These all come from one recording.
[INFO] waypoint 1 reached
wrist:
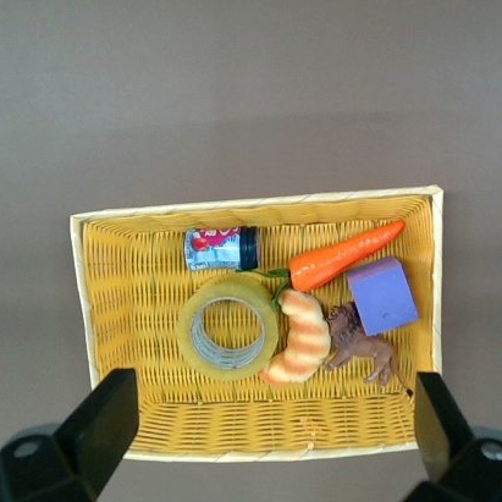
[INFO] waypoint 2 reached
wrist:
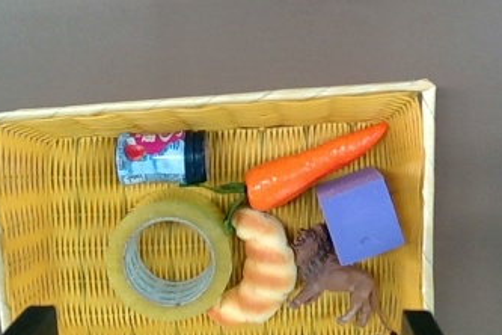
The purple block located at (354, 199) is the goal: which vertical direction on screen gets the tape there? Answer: up
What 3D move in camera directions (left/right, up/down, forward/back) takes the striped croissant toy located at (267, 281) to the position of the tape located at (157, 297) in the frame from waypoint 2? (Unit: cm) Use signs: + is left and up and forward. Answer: 10.1, -1.5, -0.3
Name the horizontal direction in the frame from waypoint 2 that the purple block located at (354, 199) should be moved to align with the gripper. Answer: left
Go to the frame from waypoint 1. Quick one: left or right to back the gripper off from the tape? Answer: right
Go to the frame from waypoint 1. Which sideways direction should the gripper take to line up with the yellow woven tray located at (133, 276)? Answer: left
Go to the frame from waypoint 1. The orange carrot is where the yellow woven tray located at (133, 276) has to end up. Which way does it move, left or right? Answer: right
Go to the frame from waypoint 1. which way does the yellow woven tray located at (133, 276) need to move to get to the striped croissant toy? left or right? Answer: right
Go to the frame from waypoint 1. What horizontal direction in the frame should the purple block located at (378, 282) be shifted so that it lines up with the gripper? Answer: left
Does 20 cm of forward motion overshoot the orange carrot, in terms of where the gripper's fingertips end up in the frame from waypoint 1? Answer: No.
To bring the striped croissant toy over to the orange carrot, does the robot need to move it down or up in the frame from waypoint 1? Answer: up
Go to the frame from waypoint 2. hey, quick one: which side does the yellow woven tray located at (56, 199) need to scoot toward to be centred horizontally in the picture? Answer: right
